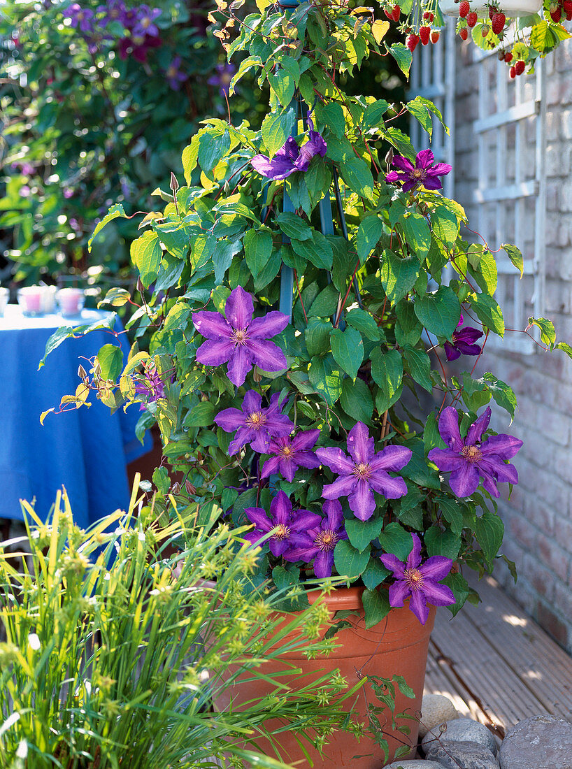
**Question:** the camera and the purple clematis flower at column 364, row 471 less than 1 m apart?
**Answer:** No.

**Question:** The white trellis panel at column 512, row 189 is how far from the camera? (in m) Reply in plain English.
**Answer:** That's 2.54 m.

**Question:** Pixel column 440, row 444 from the green leaf at column 387, row 373, distance? (in m) Reply in plain English.
**Answer:** 0.13 m

**Question:** Who's farther from the camera here, pixel column 76, row 263 or pixel column 356, row 463? Reply in plain English.
**Answer:** Pixel column 76, row 263 is further.

**Question:** In this picture, how far from the camera is pixel column 440, row 444? (in m) Reply in plain English.
**Answer:** I'd estimate 1.62 m.

**Question:** Give me the range from the camera to the green leaf at column 387, row 373. (in m) Reply in plain English.
**Answer:** I'd say 1.58 m.

**Question:** How far does pixel column 414, row 305 lie from the point of view of this shot? (in m) Reply in plain English.
**Answer:** Maybe 1.61 m.

